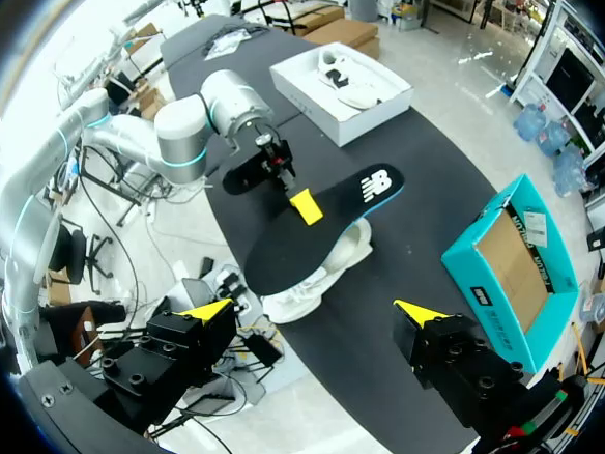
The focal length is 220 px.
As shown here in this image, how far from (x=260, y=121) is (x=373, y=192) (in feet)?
0.66

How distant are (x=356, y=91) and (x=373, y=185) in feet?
1.48

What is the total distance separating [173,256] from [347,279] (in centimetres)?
144.6

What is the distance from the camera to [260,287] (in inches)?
10.34

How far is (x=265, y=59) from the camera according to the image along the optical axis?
783mm

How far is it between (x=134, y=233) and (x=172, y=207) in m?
0.55

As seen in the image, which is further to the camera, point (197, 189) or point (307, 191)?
point (197, 189)

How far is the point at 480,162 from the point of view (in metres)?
1.26

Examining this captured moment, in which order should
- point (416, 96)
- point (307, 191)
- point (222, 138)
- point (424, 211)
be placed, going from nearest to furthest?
point (307, 191), point (424, 211), point (222, 138), point (416, 96)

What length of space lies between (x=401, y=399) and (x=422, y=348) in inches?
19.99

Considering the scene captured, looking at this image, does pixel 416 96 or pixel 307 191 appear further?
pixel 416 96

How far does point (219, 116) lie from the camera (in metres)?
0.33

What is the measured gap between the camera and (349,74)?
547 mm

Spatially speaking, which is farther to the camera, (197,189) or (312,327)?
(197,189)

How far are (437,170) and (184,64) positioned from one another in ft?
4.96

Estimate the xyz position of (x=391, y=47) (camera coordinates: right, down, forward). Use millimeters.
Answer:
(1016, -2154, 1798)

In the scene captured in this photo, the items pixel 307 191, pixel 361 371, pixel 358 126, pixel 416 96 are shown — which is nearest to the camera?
pixel 307 191

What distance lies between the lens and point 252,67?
776mm

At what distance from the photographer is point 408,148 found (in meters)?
0.54

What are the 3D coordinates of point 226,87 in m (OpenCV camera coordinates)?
(-0.144, -0.256, 0.329)

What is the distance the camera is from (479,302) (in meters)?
0.35

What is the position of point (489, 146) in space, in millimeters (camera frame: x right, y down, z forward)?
(1590, -696, 1274)

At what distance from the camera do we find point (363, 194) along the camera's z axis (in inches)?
10.94
